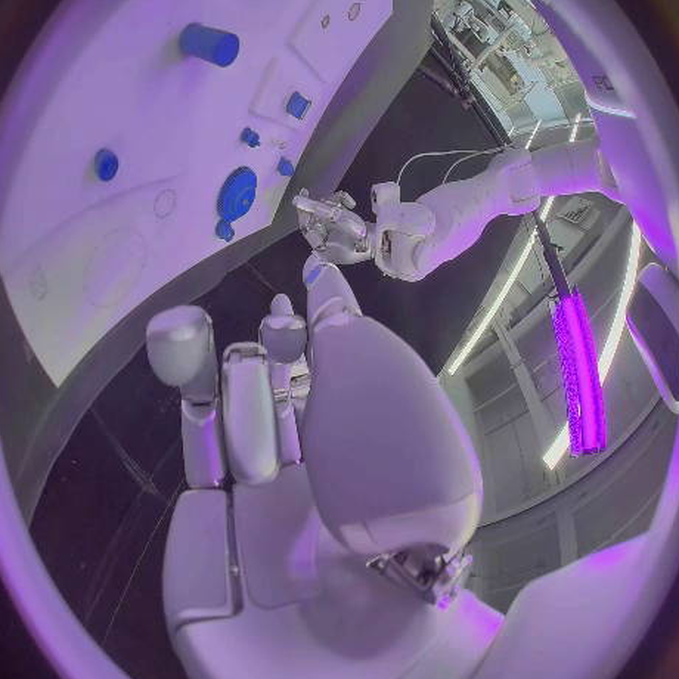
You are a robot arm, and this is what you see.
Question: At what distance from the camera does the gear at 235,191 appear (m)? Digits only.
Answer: 0.188

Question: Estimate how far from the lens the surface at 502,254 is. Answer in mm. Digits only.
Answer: 1067

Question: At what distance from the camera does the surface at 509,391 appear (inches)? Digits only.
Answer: 86.1

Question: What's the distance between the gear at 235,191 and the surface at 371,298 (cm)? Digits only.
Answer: 100.1

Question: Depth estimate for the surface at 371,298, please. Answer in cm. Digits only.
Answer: 114.0

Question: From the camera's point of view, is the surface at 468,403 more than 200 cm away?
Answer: yes

